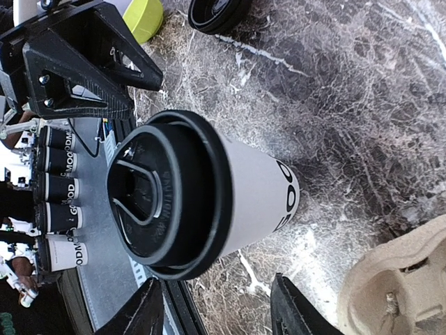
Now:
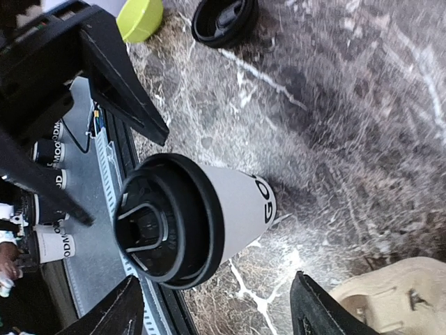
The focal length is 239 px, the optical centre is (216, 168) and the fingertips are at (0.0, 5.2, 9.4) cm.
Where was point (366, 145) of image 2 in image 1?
[375, 103]
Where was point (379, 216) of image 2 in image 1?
[401, 179]
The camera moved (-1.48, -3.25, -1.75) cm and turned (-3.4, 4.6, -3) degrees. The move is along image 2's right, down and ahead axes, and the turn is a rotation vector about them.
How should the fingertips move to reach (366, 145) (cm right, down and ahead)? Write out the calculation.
In image 1: (375, 103)
Lens distortion: too large to triangulate
Depth: about 16.8 cm
Right of the camera: about 12.3 cm
Down from the camera: about -1.8 cm
From the fingertips = (right, down, depth) - fingertips = (12.3, -1.8, 16.8) - (0.0, 5.2, 9.4) = (12.3, -7.0, 7.4) cm
Is that point where the fingertips would close? no
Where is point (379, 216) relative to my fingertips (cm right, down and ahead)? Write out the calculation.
In image 1: (401, 179)
Lens distortion: too large to triangulate
Depth: about 15.7 cm
Right of the camera: about 13.0 cm
Down from the camera: about 3.9 cm
From the fingertips = (right, down, depth) - fingertips = (13.0, 3.9, 15.7) - (0.0, 5.2, 9.4) = (13.0, -1.3, 6.3) cm
Is that point where the fingertips would close? no
